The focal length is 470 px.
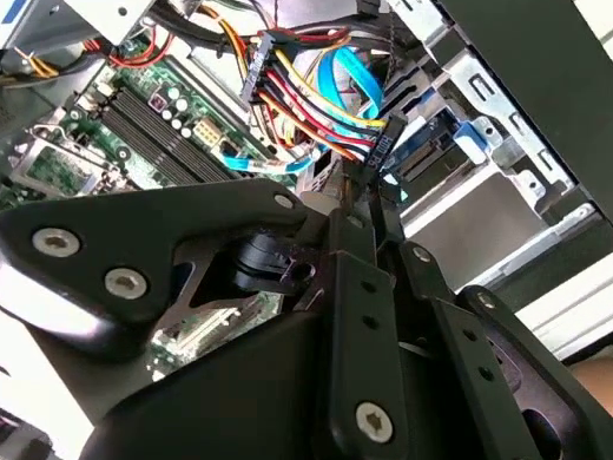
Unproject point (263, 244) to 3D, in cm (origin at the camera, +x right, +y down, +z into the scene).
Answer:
(-1.0, 0.3, 11.0)

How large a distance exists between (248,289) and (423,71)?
21.4 centimetres

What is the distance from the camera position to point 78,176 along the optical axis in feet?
1.29

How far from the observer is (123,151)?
381 mm

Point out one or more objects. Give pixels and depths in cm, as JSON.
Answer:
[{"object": "black plug", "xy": [378, 146], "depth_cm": 17.1}]

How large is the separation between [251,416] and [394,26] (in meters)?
0.26

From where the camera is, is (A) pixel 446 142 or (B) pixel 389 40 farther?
(B) pixel 389 40

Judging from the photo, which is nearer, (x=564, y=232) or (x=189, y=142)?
(x=564, y=232)

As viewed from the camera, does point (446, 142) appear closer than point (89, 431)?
No

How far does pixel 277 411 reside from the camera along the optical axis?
6.7 cm

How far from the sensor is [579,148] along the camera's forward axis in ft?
0.62

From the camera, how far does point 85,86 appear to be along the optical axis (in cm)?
35.8

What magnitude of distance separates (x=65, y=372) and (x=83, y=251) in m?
0.02

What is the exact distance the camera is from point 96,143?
0.38 meters

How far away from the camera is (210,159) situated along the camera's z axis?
373 millimetres

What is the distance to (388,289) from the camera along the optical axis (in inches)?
3.72

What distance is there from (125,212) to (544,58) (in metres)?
0.17

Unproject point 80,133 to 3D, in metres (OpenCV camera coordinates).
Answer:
(-0.177, -0.076, 0.374)
